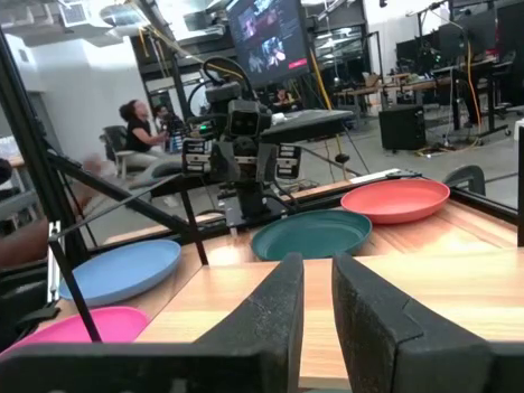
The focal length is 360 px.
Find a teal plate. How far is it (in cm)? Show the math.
Location: (325, 233)
Edge pixels: (253, 237), (370, 232)
Apparent size = sqrt((370 - 253)^2 + (237 - 232)^2) = 117 px
Physical size: about 19.4 cm
Depth = focal length * physical size / apparent size = 360 * 19.4 / 117 = 59.7 cm
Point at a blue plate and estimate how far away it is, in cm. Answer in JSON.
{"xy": [115, 275], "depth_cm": 61.6}
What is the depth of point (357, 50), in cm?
457.2
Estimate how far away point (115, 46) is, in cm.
400.4
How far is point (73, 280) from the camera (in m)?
0.312
